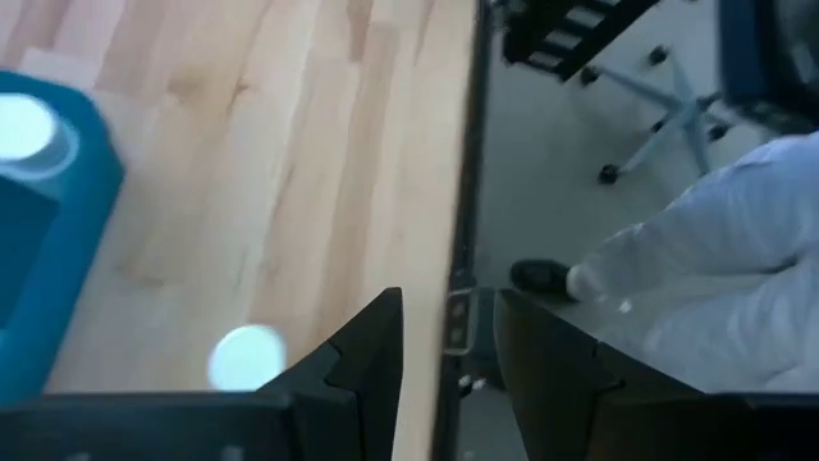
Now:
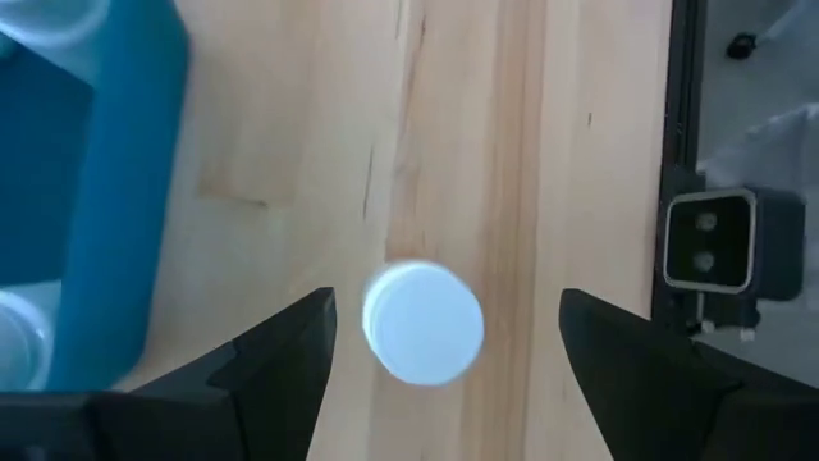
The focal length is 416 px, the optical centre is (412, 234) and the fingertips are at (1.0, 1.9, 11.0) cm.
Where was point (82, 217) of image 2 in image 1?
[30, 288]
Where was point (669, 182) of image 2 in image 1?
[454, 281]
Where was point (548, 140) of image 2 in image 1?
[370, 249]
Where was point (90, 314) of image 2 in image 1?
[17, 354]
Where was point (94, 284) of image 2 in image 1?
[25, 333]
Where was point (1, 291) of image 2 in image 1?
out of view
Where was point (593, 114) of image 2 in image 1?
[403, 234]
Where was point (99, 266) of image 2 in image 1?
[31, 321]
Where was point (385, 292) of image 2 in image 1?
[223, 345]
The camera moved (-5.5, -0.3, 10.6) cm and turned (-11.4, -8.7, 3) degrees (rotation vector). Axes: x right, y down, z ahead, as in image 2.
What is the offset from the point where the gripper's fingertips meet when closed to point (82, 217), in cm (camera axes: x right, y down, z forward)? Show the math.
Match in image 1: (30, 288)
Lens distortion: too large to triangulate
Depth by eye ≈ 11.9 cm
Right of the camera ≈ -9.6 cm
Down from the camera ≈ -0.5 cm
Offset = (right, down, depth) - fingertips = (-9.6, -0.5, 11.9) - (1.0, 1.9, 11.0) = (-10.6, -2.4, 0.9) cm
Would closing now pinch that exact spot? no
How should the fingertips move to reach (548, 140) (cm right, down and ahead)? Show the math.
Match in image 1: (370, 249)
Lens distortion: small
Corrected for the turn = (370, 249) rotated by (11.4, 8.7, -3) degrees = (432, 166)
Parallax in x = 432 - 548 = -116 px
Pixels from centre = 432 - 412 = 20 px
Depth = (focal length · move right - pixels from centre · move ahead) / parallax = (416 · (-5.5) - 20 · 10.6) / (-116) = (-2288 - 212) / (-116) = -2500 / (-116) = 21.6 cm
Right of the camera = (x - centre x) · depth / focal length = (548 - 412) · 21.6 / 416 = 7.1 cm
Down from the camera = (y - centre y) · depth / focal length = (140 - 234) · 21.6 / 416 = -4.9 cm
Offset = (right, down, depth) - fingertips = (7.1, -4.9, 21.6) - (1.0, 1.9, 11.0) = (6.1, -6.8, 10.6) cm
Would closing now pinch that exact spot? no
